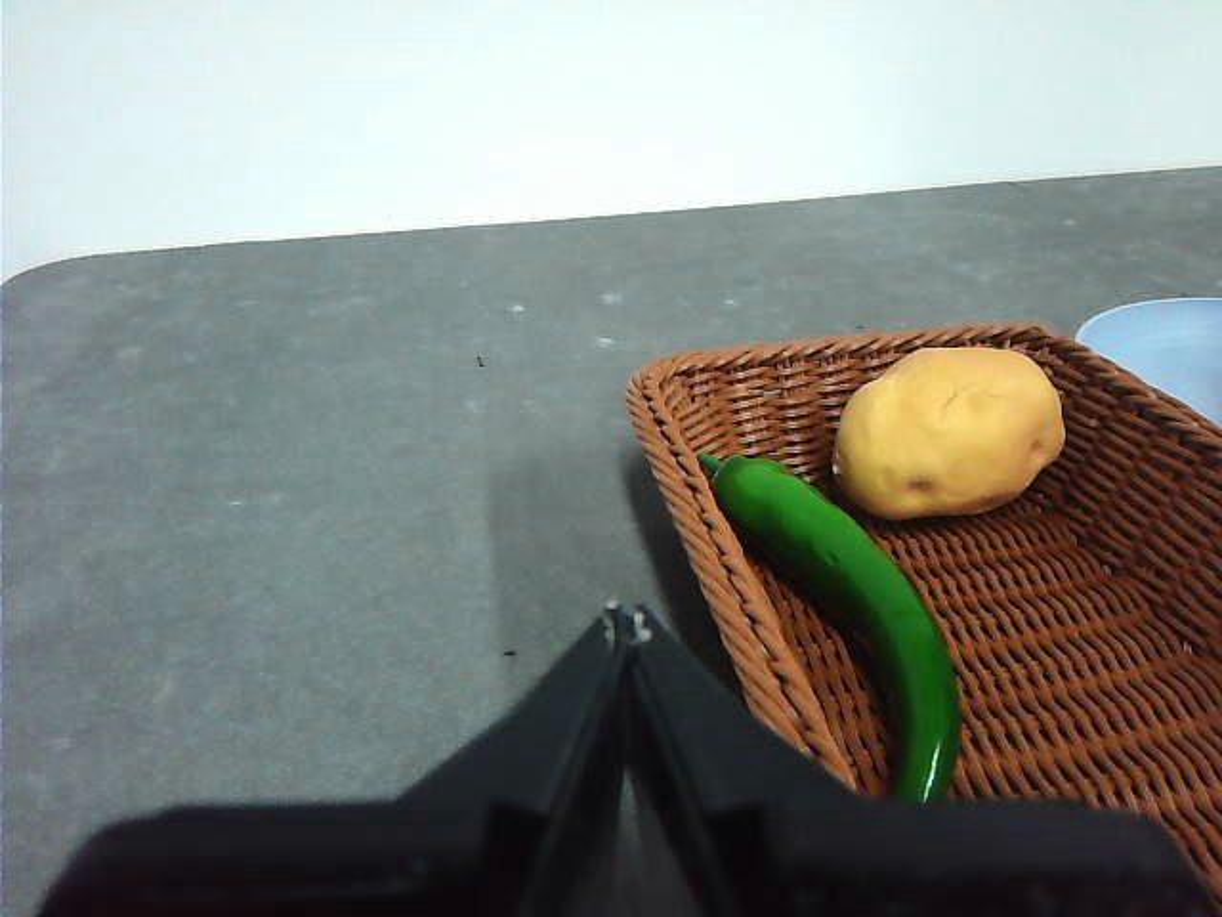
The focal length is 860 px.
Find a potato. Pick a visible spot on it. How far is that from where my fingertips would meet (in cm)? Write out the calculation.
Where the fingertips would meet: pixel (624, 634), depth ≈ 13.3 cm
Potato: pixel (957, 428), depth ≈ 30.7 cm
Ahead = object depth − fingertip depth = 30.7 − 13.3 = 17.4 cm
Right of the fingertips ≈ 11.7 cm
Down from the fingertips ≈ -3.8 cm
Straight-line distance = √(ahead² + right² + down²) = √(17.4² + 11.7² + (-3.8)²) = 21.3 cm
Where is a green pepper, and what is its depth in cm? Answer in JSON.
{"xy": [783, 516], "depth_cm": 30.2}
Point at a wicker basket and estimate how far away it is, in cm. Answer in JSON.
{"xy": [1075, 597], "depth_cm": 30.4}
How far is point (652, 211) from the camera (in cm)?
76.4
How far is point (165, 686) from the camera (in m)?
0.292
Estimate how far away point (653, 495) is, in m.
0.384
